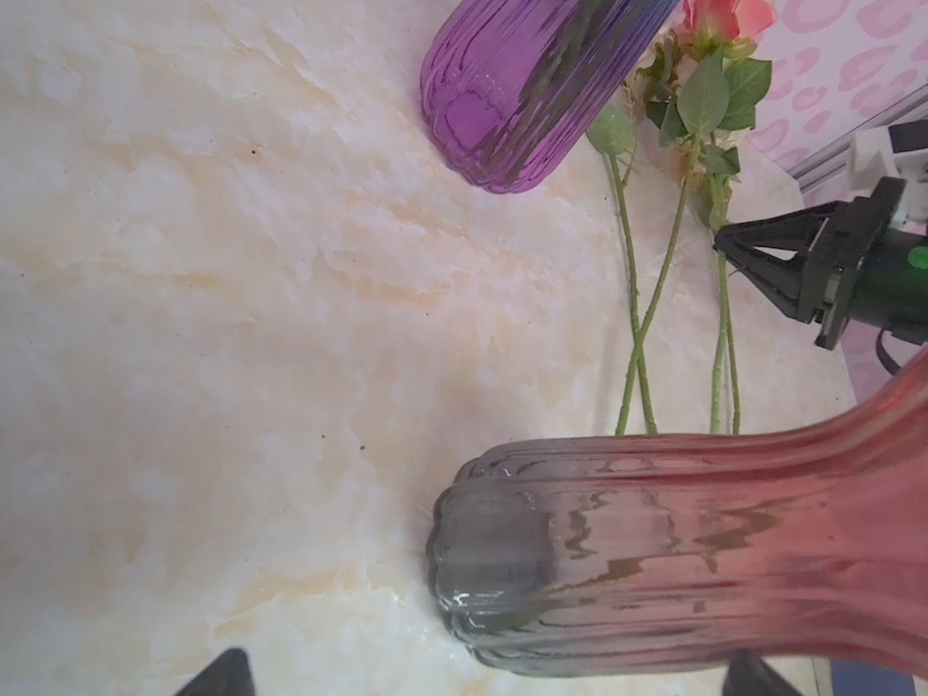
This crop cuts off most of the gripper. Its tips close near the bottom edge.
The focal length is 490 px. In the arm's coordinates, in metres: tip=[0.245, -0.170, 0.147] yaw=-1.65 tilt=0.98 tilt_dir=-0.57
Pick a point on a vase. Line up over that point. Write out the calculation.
Vase: pixel (922, 536)
Going straight down, the gripper lands at: (280, 639)
Gap right in the image: about 0.066 m
Gap up in the image: about 0.024 m
Image right, in the arm's axes = (cos(yaw), sin(yaw)) = (cos(-1.65), sin(-1.65)) = (-0.079, -0.997)
Image up, in the arm's axes = (-sin(yaw), cos(yaw)) = (0.997, -0.079)
Move = gap right * image right + gap up * image up = 0.066 * (-0.079, -0.997) + 0.024 * (0.997, -0.079) = (0.019, -0.068) m
Goal = tip + move = (0.245, -0.170) + (0.019, -0.068) = (0.264, -0.238) m
Length of the move = sqrt(0.019^2 + (-0.068)^2) = 0.071 m
Lined up already (within 0.02 m)? 0.071 >= 0.02, so no
